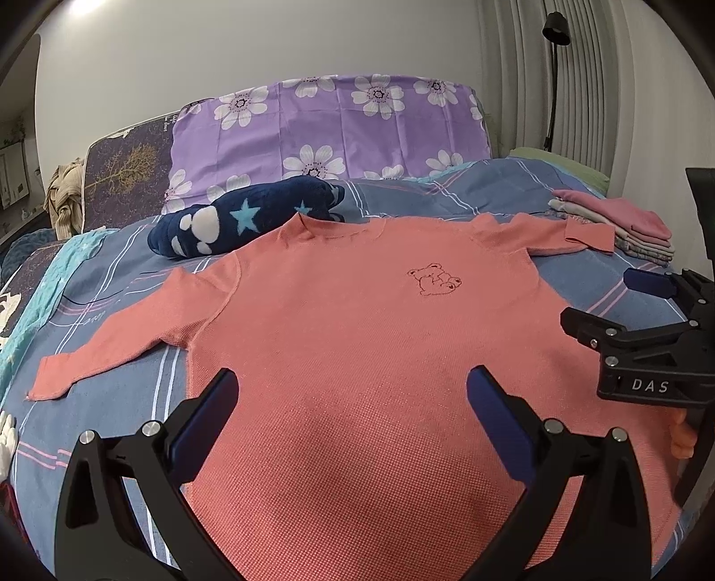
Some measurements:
Ranking the spot at pixel (349, 450) and the spot at pixel (364, 331) by depth, the farther comes out as the spot at pixel (364, 331).
Weighing the spot at pixel (296, 121) against the spot at pixel (550, 236) for camera distance, the nearer is the spot at pixel (550, 236).
The spot at pixel (442, 419) is at a depth of 6.3 inches.
Of the pair the spot at pixel (187, 90) and the spot at pixel (580, 278), the one farther out is the spot at pixel (187, 90).
As the crow flies, the spot at pixel (296, 121) to the spot at pixel (580, 278) is 42.9 inches.
Going straight from the spot at pixel (442, 419) to the spot at pixel (187, 90) covers 57.8 inches.
